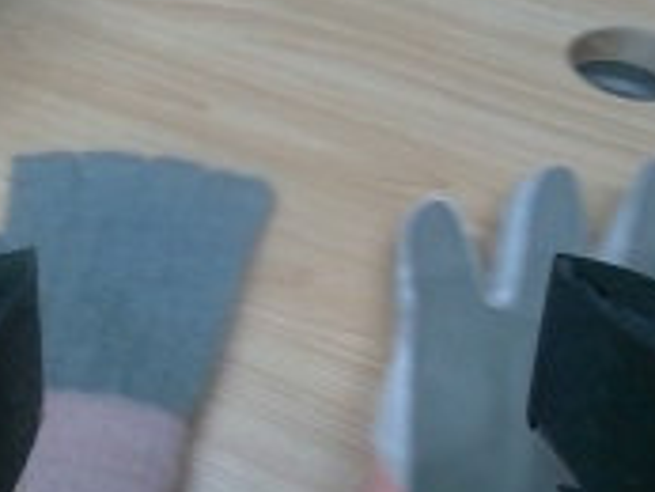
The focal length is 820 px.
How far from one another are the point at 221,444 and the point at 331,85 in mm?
166

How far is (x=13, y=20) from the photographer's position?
1.169 feet

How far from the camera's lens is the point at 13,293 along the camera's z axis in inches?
3.42

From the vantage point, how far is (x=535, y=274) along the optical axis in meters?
0.240

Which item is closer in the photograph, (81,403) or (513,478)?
(513,478)

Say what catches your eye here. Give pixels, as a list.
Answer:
- grey-and-pink work glove [543,444]

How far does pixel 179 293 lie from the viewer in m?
0.246

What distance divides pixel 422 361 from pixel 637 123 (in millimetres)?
167

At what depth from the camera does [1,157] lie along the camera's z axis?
29.7 cm

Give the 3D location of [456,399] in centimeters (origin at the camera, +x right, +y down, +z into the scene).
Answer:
(3.0, 3.7, 20.4)

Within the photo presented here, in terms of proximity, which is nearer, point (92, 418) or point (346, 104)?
point (92, 418)

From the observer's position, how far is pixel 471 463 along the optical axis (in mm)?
192

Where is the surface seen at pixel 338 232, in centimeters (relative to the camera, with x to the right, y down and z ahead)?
(0.3, -0.4, 28.3)

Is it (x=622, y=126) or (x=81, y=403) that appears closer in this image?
(x=81, y=403)

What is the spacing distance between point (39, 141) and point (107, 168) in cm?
4.1

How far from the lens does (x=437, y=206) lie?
10.37 inches

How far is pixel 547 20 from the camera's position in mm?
374

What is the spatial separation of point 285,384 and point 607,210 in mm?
132
